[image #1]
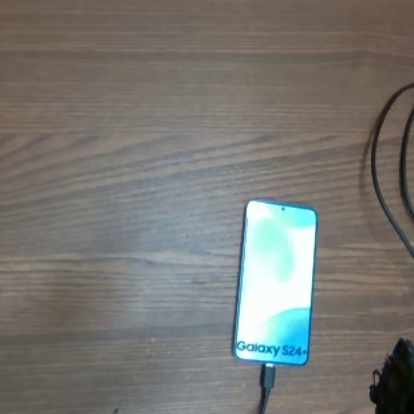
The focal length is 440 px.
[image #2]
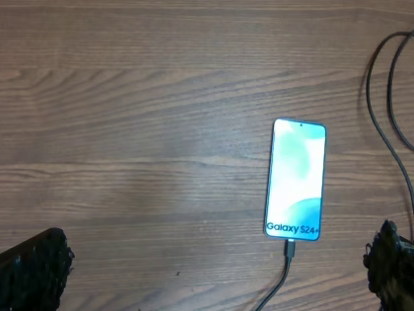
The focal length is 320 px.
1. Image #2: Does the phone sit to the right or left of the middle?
right
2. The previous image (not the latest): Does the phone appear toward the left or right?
right
